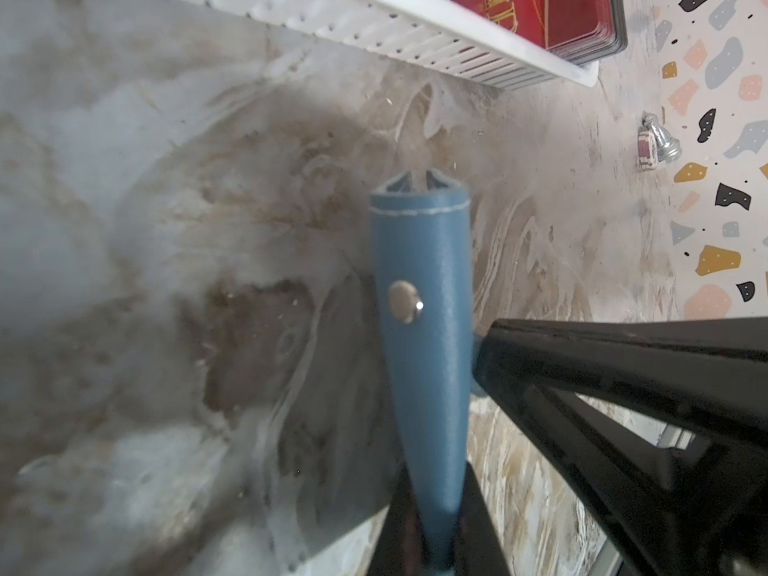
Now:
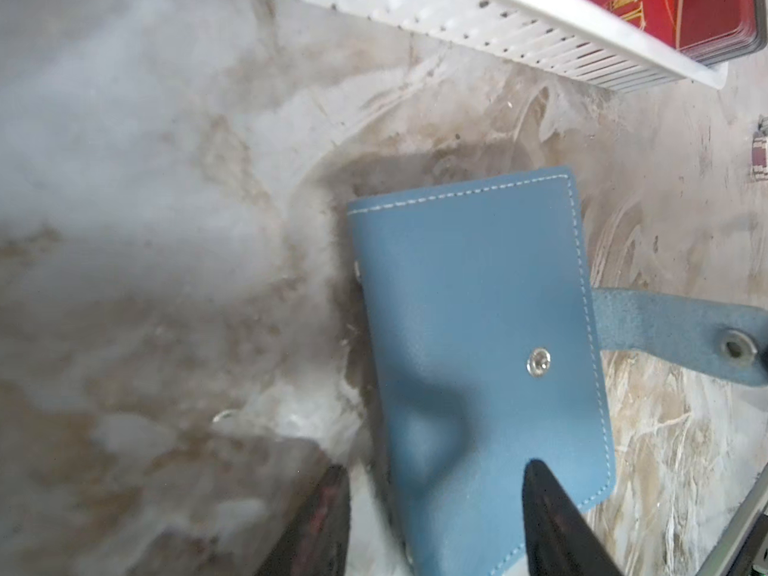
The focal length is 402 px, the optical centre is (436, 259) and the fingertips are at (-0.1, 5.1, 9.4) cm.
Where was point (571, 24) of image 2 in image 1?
[425, 18]
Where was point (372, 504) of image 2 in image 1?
[249, 534]
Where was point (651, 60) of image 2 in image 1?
[518, 58]
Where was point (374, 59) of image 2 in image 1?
[221, 52]
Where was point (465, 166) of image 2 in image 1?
[341, 164]
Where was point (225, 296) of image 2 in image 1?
[28, 325]
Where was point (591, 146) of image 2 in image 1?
[480, 142]
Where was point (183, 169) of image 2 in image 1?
out of view
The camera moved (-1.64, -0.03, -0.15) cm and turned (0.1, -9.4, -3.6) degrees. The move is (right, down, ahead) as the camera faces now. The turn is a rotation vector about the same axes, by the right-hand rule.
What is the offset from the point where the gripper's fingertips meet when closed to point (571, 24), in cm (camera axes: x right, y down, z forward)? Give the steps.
In image 1: (425, 18)
Lens distortion: small
Without the rotation = (425, 18) rotated by (-0.1, 9.4, 3.6) degrees = (507, 18)
Shift in x = 507 - 571 = -64 px
Pixels from centre = 507 - 436 = 71 px
Depth = (focal length · move right - pixels from centre · move ahead) / shift = (402 · (-1.64) - 71 · (-0.15)) / (-64) = (-659.28 - (-10.65)) / (-64) = -648.63 / (-64) = 10.1 cm
Right of the camera ≈ 3.4 cm
Down from the camera ≈ -5.6 cm
From the fingertips = (right, down, depth) - fingertips = (3.4, -5.6, 10.1) - (-0.1, 5.1, 9.4) = (3.5, -10.7, 0.7) cm
Would closing now pinch that exact spot? no
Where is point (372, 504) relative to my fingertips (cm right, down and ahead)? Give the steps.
In image 1: (249, 534)
Lens distortion: small
Without the rotation = (249, 534) rotated by (-0.1, 9.4, 3.6) degrees = (309, 508)
Shift in x = 309 - 372 = -63 px
Pixels from centre = 309 - 436 = -127 px
Depth = (focal length · move right - pixels from centre · move ahead) / shift = (402 · (-1.64) - (-127) · (-0.15)) / (-63) = (-659.28 - 19.05) / (-63) = -678.33 / (-63) = 10.8 cm
Right of the camera ≈ -1.7 cm
Down from the camera ≈ 6.1 cm
From the fingertips = (right, down, depth) - fingertips = (-1.7, 6.1, 10.8) - (-0.1, 5.1, 9.4) = (-1.6, 1.0, 1.4) cm
Would closing now pinch that exact spot? maybe
